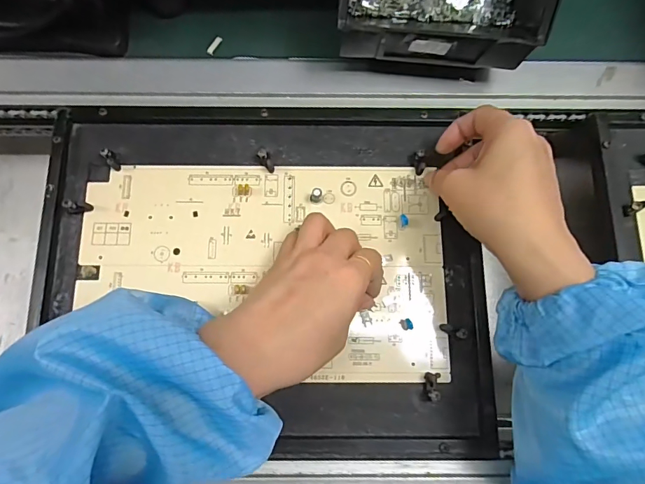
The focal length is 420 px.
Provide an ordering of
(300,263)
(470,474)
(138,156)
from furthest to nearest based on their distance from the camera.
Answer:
(138,156)
(470,474)
(300,263)

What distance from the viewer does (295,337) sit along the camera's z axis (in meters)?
0.25

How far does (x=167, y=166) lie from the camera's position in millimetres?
352

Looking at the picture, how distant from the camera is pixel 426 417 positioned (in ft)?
1.05

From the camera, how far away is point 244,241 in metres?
0.34

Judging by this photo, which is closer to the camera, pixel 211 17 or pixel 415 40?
pixel 415 40

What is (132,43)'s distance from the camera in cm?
36.9

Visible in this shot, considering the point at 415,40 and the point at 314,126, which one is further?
the point at 314,126

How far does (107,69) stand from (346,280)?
28.6 centimetres

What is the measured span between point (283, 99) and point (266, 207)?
94mm

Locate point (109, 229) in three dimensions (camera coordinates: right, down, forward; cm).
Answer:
(-17.5, -1.0, 33.8)

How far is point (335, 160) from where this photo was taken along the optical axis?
1.183ft

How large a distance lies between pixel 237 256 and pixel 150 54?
201mm

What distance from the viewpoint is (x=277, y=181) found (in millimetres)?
354

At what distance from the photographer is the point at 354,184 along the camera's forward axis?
357 mm

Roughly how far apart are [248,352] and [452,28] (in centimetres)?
29.5

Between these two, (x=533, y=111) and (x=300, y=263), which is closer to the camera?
(x=300, y=263)

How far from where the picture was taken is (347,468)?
12.08 inches

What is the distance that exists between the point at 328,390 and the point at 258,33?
12.31 inches

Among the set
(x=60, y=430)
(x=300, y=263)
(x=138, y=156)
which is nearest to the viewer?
(x=60, y=430)

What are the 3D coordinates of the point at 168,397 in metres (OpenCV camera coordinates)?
(-0.083, 0.084, 0.223)

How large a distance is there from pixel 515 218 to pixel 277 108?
209 mm

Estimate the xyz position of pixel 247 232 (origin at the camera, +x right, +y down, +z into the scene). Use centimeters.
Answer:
(-6.2, -0.8, 34.4)
